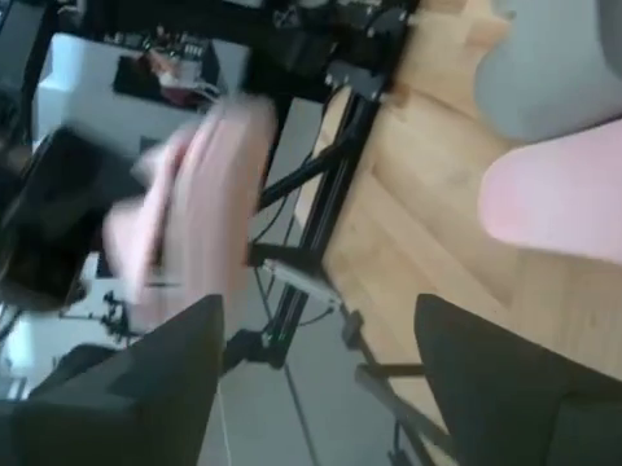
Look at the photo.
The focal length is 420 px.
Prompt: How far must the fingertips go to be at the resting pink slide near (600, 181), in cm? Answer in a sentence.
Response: It measures 23.3 centimetres.

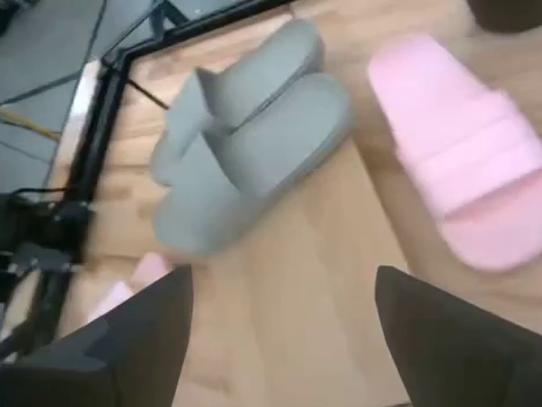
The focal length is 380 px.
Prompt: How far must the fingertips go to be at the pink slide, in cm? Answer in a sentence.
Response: It measures 25.7 centimetres.

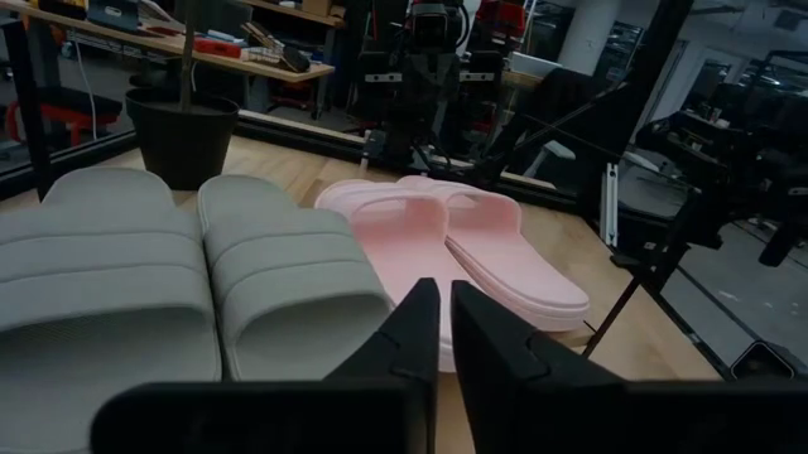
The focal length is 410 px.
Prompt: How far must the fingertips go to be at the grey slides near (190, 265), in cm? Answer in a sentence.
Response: It measures 14.6 centimetres.

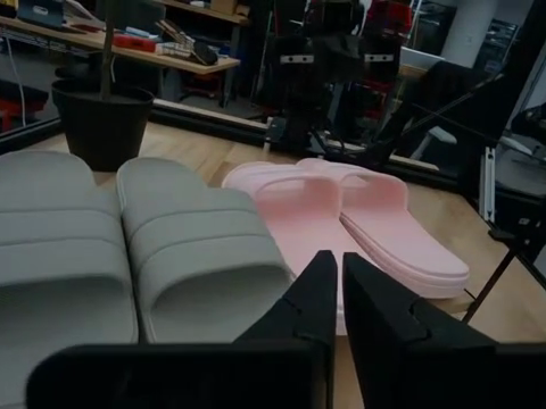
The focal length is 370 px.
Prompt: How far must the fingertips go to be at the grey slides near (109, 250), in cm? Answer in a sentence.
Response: It measures 14.2 centimetres.

